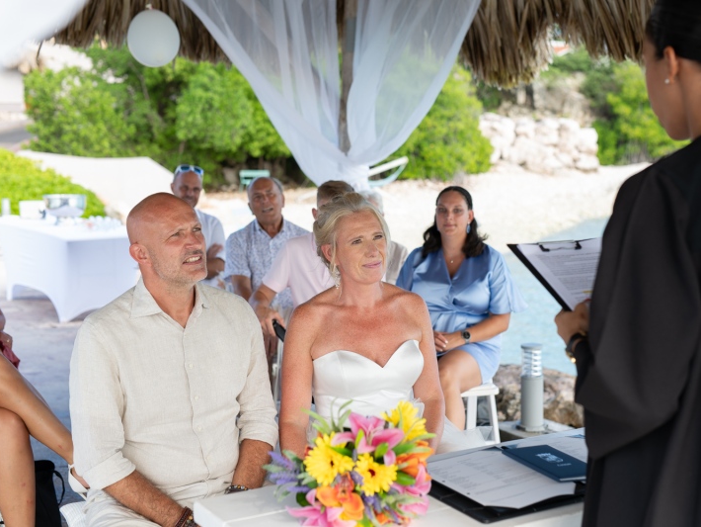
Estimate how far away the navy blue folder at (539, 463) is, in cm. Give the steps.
Endpoints: (507, 447), (581, 480)
True size: about 17.0 cm
Size in pixels = sqrt((581 - 507)^2 + (480 - 447)^2) = 81 px
Focal length: about 860 px
Depth = focal length * true size / size in pixels = 860 * 17.0 / 81 = 180.5 cm
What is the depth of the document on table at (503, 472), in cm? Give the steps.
Endpoints: (432, 479), (587, 448)
True size: about 31.8 cm
Size in pixels = sqrt((587 - 432)^2 + (479 - 448)^2) = 158 px
Depth = focal length * true size / size in pixels = 860 * 31.8 / 158 = 173.1 cm
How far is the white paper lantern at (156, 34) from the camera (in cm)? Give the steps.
Endpoints: (152, 8), (152, 67)
True size: about 31.3 cm
Size in pixels = 67 - 8 = 59 px
Depth = focal length * true size / size in pixels = 860 * 31.3 / 59 = 456.2 cm
